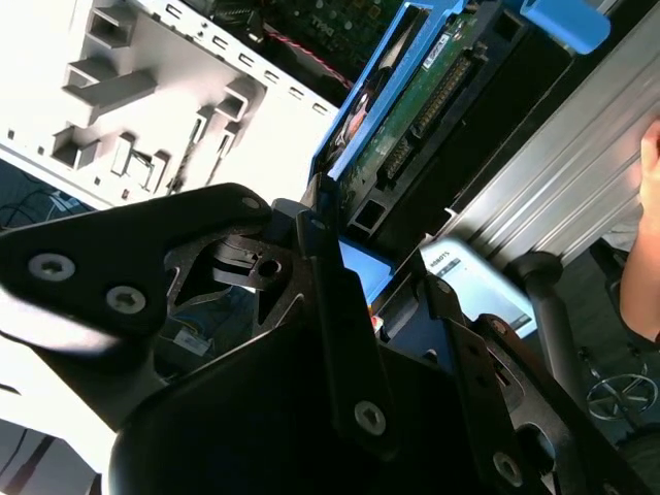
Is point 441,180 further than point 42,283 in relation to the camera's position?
Yes

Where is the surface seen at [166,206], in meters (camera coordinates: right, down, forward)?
(-0.037, -0.009, 0.092)

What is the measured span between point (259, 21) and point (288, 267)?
0.398 m

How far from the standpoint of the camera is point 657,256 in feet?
1.817

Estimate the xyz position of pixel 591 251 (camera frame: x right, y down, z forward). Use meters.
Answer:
(0.613, 0.013, 0.942)

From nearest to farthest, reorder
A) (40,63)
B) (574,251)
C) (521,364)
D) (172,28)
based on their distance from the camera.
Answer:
1. (521,364)
2. (172,28)
3. (40,63)
4. (574,251)

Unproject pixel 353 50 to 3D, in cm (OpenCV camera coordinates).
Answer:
(2.6, -21.0, 43.6)

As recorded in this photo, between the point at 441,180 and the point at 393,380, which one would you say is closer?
the point at 393,380

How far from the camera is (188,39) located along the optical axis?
0.456 metres

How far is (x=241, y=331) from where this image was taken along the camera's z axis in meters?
1.805

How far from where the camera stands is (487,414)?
0.082m

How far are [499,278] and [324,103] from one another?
1.228 feet

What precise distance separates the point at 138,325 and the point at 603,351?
6.586ft

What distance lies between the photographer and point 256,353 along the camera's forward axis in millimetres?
76

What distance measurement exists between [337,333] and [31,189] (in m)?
1.814

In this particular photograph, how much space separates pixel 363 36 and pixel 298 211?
0.371m

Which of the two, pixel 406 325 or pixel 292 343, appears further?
pixel 406 325

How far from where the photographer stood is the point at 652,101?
459mm

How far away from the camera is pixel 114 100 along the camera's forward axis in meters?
0.401

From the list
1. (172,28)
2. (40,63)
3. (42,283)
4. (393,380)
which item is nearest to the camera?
(42,283)

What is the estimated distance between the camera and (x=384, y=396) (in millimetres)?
73

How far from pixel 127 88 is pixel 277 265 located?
1.368 feet

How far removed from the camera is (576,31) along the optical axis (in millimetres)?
95
